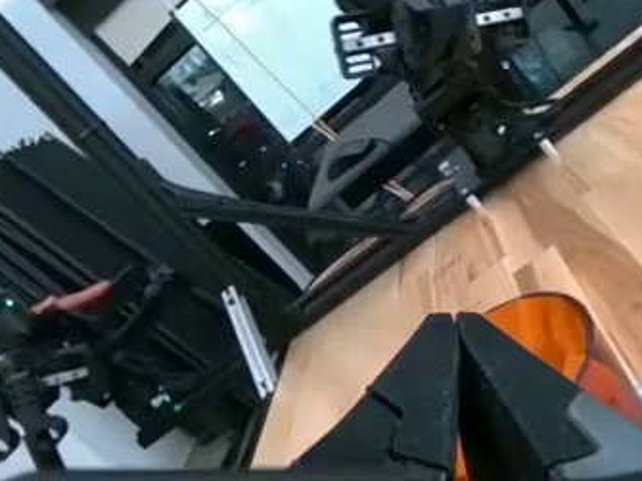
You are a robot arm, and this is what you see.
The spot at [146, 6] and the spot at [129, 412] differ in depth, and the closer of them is the spot at [129, 412].
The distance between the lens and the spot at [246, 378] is 0.85 m.
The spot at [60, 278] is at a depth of 2.99 m.
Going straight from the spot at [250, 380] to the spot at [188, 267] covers 0.17 m.
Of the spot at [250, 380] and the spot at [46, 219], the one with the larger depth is the spot at [46, 219].
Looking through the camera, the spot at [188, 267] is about 0.83 m away.
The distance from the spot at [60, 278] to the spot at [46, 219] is 0.28 m.
